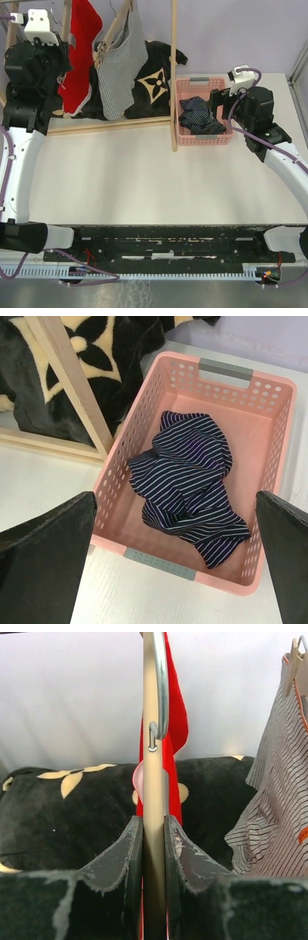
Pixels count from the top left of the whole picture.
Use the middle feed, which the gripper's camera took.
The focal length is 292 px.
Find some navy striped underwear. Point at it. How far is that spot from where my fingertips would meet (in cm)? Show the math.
Where the fingertips would meet: at (174, 496), depth ≈ 15.0 cm
Navy striped underwear: at (190, 483), depth ≈ 34.5 cm
Forward = object depth - fingertip depth = 34.5 - 15.0 = 19.5 cm
Right of the fingertips ≈ 1.7 cm
Down from the fingertips ≈ 0.6 cm
Straight-line distance = √(forward² + right² + down²) = √(19.5² + 1.7² + 0.6²) = 19.6 cm
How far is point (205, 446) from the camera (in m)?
0.387
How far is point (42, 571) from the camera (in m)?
0.092
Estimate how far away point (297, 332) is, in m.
0.481
